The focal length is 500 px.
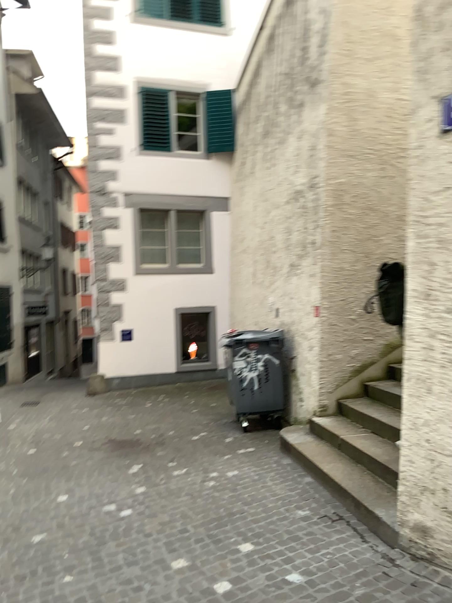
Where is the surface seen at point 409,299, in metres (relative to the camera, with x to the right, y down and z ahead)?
(1.15, 0.00, 3.14)

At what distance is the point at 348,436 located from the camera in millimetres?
4895

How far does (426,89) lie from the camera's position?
3.11 meters

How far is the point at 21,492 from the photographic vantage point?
494 centimetres

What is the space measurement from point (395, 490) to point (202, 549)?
1493 mm

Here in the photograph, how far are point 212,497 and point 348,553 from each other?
146cm

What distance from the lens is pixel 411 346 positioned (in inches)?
124

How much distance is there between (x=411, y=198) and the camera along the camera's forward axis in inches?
124

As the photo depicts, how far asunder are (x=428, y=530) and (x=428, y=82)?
8.92 feet

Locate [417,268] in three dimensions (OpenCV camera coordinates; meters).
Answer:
(1.18, -0.19, 3.12)

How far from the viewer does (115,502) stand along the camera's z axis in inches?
176

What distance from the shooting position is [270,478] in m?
4.68

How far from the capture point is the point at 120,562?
3.42 meters

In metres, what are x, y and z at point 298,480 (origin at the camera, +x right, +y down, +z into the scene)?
(0.66, 1.65, 4.58)

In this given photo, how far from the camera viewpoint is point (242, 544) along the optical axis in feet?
11.4
